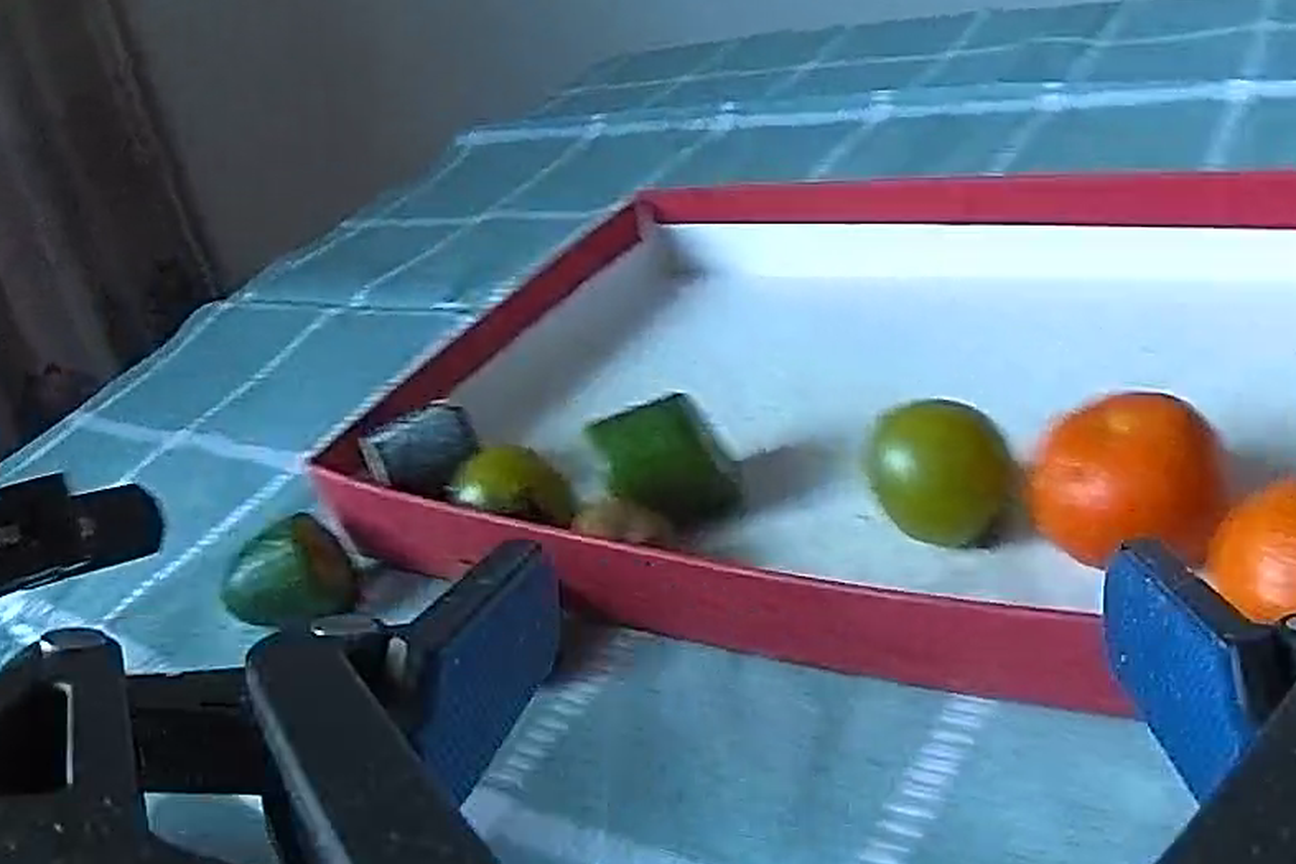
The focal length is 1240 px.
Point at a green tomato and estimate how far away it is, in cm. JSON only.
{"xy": [941, 474], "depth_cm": 28.2}
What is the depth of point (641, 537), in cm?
28.8
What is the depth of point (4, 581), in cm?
20.0
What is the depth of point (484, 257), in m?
0.56
